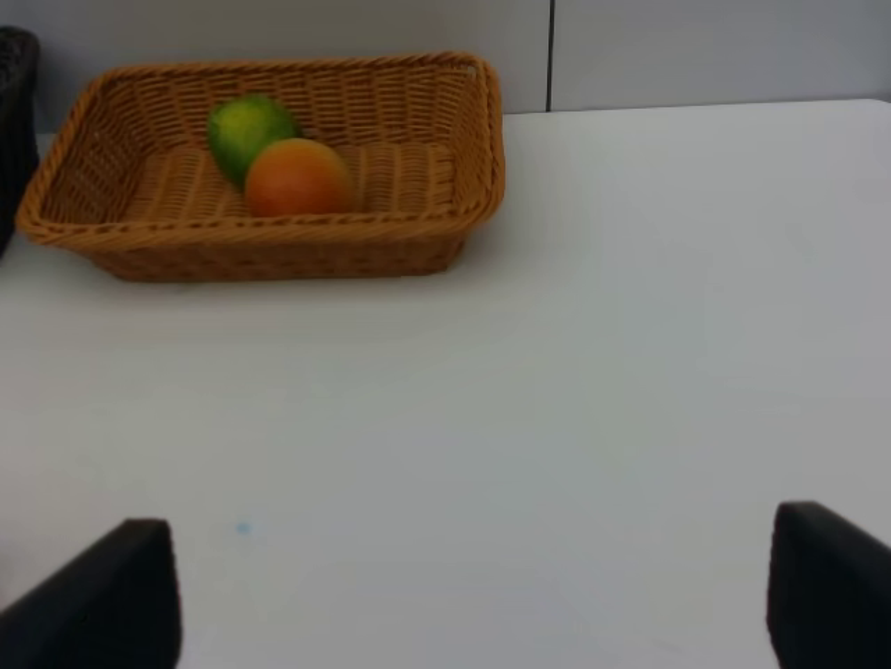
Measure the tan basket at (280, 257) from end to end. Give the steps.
Actual size ≈ 29.4 cm
Edge pixels: (33, 180), (505, 160)
Size in the image = √((505 − 33)² + (180 − 160)²) = 472 px
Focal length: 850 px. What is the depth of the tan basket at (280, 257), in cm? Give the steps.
Distance = focal length × actual size / size in the image = 850 × 29.4 / 472 = 52.9 cm
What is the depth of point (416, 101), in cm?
63.5
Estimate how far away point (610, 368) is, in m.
0.49
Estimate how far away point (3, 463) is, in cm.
46.4
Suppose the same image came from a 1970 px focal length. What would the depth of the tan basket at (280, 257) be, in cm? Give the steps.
Distance = focal length × actual size / size in the image = 1970 × 29.4 / 472 = 122.7 cm
